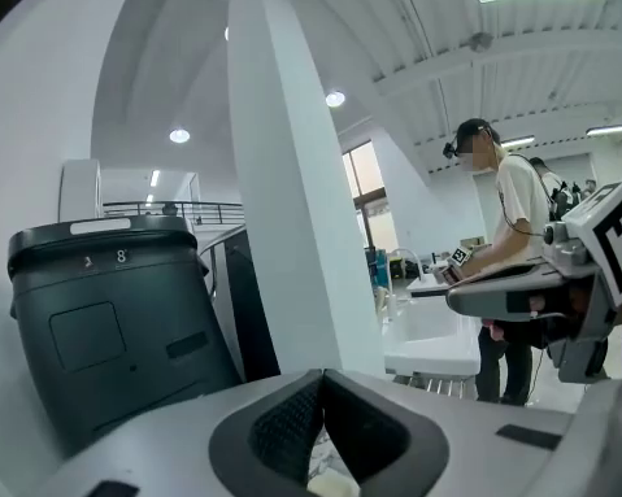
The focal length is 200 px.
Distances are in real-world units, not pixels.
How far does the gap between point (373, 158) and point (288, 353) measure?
5.745 meters

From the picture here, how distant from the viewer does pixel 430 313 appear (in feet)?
2.852

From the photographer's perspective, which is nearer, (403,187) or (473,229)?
(473,229)

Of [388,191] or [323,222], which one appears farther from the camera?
[388,191]

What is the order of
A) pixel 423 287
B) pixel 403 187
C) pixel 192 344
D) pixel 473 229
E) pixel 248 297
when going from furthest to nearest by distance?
pixel 403 187
pixel 473 229
pixel 423 287
pixel 248 297
pixel 192 344

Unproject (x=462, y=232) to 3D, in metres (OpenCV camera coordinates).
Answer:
(3.531, -0.446, 3.896)

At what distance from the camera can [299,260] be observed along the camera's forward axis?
41.7cm

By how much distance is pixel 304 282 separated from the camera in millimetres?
413

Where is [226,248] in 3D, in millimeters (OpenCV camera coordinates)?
(-368, -5, 826)

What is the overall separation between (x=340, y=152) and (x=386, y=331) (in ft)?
2.416

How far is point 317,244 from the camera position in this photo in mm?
384

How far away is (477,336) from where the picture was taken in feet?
1.541

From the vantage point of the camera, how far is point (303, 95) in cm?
47.0

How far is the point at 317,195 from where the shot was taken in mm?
420

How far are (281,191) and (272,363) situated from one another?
64.2 centimetres

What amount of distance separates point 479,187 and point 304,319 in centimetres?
513.4

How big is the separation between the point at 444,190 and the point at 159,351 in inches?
213.27

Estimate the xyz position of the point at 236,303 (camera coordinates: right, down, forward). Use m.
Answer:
(-0.317, 0.228, 0.787)

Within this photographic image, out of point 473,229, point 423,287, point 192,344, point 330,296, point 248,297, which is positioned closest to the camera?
point 330,296

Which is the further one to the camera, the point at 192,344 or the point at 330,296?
the point at 192,344

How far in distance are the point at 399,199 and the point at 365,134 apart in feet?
7.092

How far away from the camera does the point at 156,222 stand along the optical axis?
40.2 centimetres

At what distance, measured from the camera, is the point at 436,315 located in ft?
2.717
